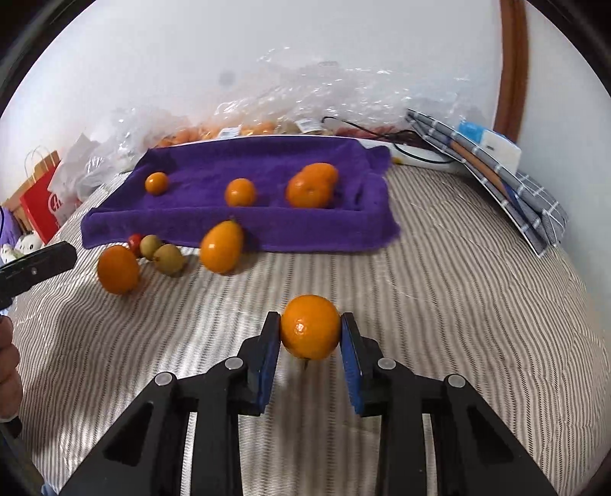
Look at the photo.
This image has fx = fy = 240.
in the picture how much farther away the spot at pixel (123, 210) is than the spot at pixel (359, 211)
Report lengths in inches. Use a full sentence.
The depth gap between the spot at pixel (359, 211) and the farther spot at pixel (123, 210) is 2.7 inches.

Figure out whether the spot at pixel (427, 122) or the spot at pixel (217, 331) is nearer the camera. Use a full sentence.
From the camera's viewpoint, the closer of the spot at pixel (217, 331) and the spot at pixel (427, 122) is the spot at pixel (217, 331).

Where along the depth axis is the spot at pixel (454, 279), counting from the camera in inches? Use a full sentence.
The camera sees the spot at pixel (454, 279) at a depth of 6.8 inches.

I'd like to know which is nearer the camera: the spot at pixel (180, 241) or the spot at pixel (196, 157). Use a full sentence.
From the camera's viewpoint, the closer of the spot at pixel (180, 241) and the spot at pixel (196, 157) is the spot at pixel (180, 241).

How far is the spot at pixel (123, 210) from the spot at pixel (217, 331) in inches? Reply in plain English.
Straight-line distance, the spot at pixel (123, 210) to the spot at pixel (217, 331): 9.6 inches.

